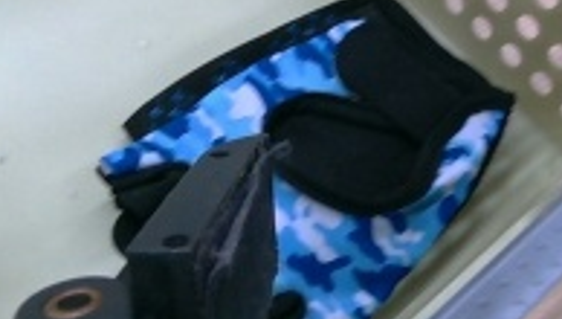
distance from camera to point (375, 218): 7 in
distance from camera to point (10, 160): 9 in
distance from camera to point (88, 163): 9 in
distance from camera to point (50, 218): 8 in
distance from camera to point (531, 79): 8 in
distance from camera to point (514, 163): 9 in
